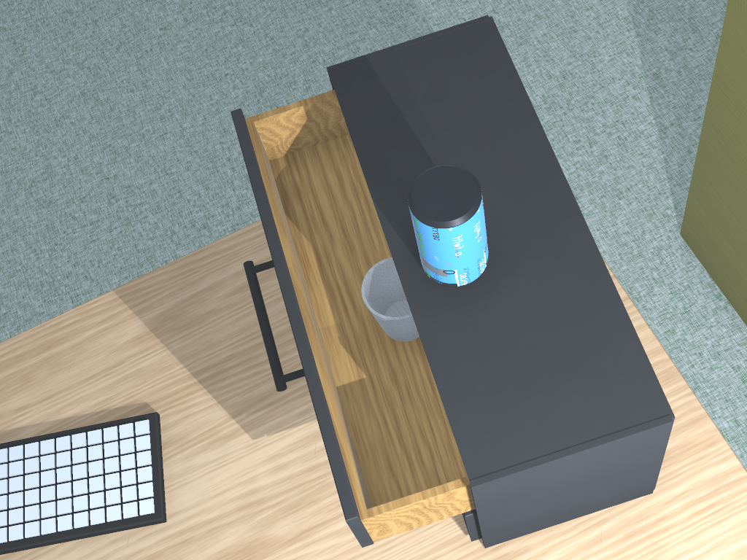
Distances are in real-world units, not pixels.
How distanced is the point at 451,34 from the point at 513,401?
0.435 meters

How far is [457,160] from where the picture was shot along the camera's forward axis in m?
1.128

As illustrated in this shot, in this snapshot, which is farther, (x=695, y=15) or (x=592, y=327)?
(x=695, y=15)

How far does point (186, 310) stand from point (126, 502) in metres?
0.248

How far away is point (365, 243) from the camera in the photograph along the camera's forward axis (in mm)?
1221

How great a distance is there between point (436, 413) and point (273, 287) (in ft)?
1.056

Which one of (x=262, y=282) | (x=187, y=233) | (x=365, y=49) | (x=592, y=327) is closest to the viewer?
(x=592, y=327)

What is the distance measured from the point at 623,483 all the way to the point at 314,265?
404mm

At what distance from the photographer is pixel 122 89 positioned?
239.0 cm

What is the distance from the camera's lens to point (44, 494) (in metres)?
1.246

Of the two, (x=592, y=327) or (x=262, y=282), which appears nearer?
(x=592, y=327)

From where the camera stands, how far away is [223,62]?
7.820 feet

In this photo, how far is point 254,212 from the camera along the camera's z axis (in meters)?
2.192

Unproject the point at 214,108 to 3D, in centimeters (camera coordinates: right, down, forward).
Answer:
(-33.9, -36.5, 232.9)

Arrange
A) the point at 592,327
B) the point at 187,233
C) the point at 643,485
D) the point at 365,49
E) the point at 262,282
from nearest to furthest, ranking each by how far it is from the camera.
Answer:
the point at 592,327, the point at 643,485, the point at 262,282, the point at 187,233, the point at 365,49

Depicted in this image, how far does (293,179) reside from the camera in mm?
1274

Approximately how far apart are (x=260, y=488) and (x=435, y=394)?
246mm

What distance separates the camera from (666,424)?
0.973 meters

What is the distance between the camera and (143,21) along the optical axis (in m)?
2.473

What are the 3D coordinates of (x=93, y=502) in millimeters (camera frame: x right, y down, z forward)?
(-315, 251, 1232)

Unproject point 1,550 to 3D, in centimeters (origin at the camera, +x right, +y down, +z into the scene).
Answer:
(-41.7, 30.3, 122.6)

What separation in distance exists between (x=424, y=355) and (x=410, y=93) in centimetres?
28.1
